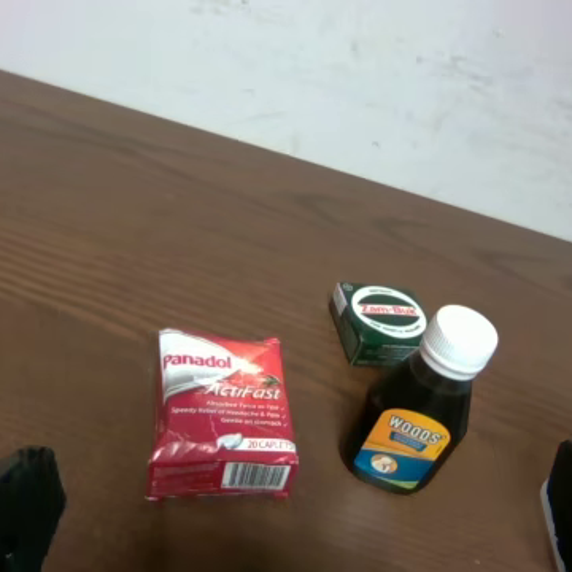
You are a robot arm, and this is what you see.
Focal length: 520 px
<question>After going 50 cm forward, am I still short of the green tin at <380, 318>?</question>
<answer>no</answer>
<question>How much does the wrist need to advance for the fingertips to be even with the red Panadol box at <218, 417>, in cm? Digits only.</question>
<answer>12.5</answer>
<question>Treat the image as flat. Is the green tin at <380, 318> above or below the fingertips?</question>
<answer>above</answer>
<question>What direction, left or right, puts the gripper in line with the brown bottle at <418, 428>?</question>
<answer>right</answer>
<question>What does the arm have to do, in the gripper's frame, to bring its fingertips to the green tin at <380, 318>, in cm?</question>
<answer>right 6.1, down 10.6, forward 24.3</answer>
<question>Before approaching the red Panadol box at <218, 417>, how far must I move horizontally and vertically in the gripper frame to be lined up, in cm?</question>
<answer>left 3.5, down 9.4</answer>
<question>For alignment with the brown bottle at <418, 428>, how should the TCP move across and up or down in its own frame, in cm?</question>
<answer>right 6.1, down 9.7</answer>
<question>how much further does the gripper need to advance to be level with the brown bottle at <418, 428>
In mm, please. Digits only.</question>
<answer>121</answer>
